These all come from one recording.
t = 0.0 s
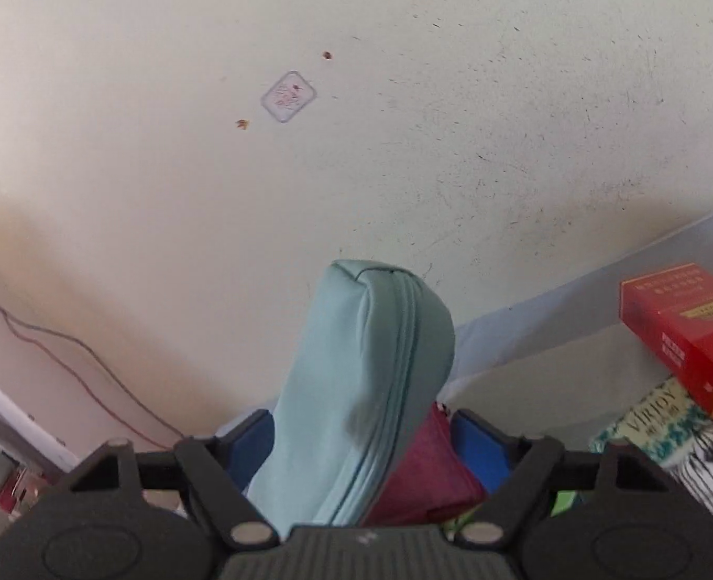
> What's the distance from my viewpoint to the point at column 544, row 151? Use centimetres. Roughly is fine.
roughly 20 centimeters
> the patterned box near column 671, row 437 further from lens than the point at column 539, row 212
no
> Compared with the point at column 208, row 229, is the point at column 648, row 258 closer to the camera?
yes
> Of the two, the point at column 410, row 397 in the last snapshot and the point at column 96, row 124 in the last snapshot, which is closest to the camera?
the point at column 410, row 397 in the last snapshot
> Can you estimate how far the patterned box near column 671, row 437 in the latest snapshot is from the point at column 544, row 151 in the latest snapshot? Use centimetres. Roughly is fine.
roughly 17 centimeters
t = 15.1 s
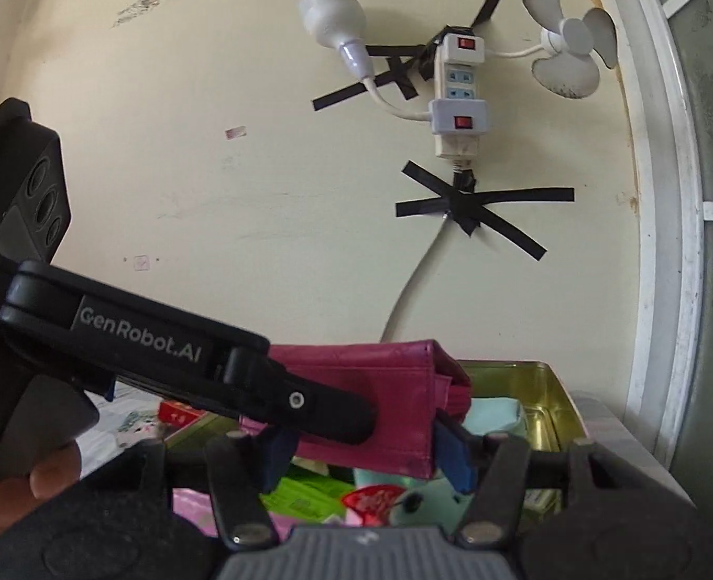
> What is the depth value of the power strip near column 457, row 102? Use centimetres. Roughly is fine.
roughly 39 centimeters
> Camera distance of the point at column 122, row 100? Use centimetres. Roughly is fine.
roughly 55 centimeters
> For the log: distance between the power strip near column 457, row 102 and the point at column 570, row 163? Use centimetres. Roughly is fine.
roughly 18 centimeters
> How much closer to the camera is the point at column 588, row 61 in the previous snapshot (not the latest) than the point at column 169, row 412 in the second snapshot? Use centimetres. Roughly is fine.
25 centimeters
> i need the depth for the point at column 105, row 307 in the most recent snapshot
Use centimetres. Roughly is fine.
roughly 8 centimeters
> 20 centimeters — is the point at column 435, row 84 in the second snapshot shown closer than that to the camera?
no
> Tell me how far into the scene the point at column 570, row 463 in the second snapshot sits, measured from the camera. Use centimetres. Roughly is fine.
roughly 7 centimeters
